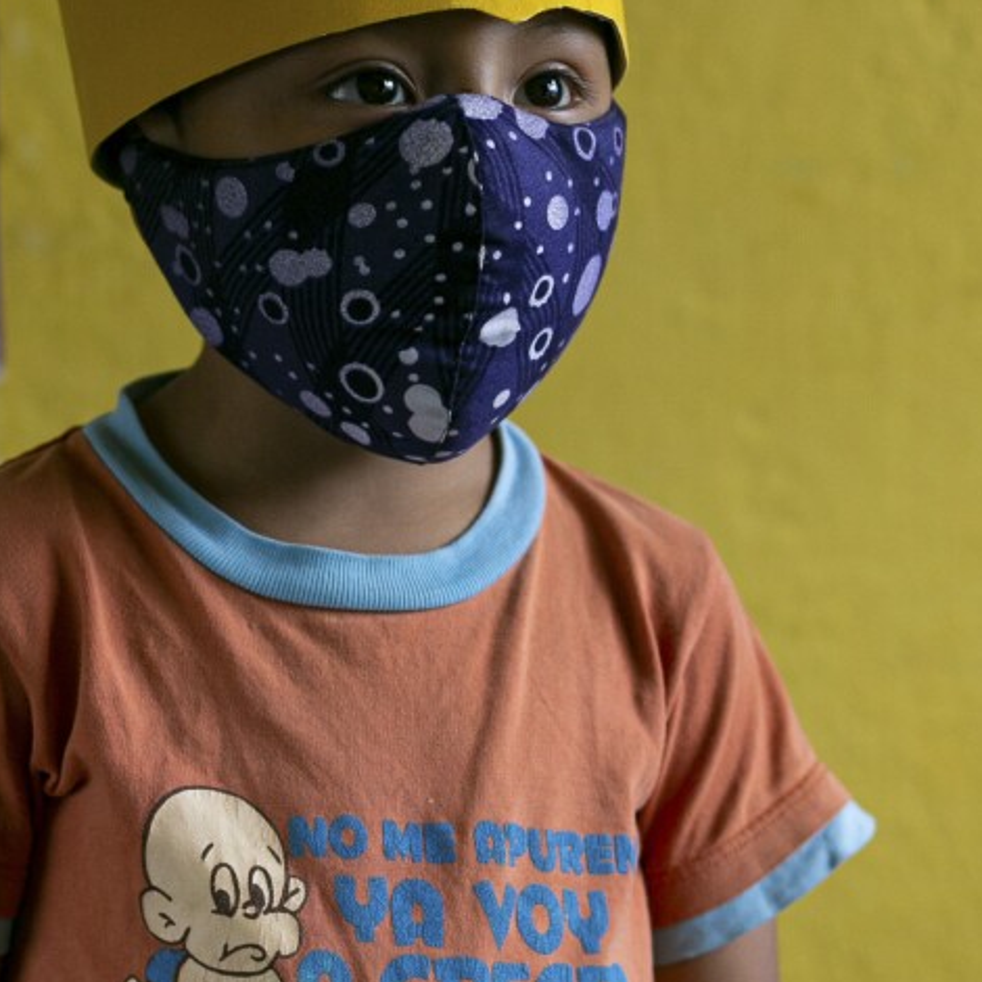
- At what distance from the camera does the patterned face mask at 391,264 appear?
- About 1.29 m
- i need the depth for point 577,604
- About 1.38 m
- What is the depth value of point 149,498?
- About 1.35 m
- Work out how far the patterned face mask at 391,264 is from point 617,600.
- About 0.17 m
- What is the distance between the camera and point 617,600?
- About 1.40 m
